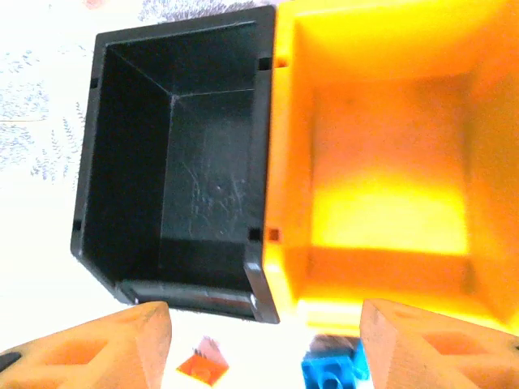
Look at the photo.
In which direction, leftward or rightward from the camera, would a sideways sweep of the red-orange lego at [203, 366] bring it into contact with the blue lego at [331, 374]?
rightward
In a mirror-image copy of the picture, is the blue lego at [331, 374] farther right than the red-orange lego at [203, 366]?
no
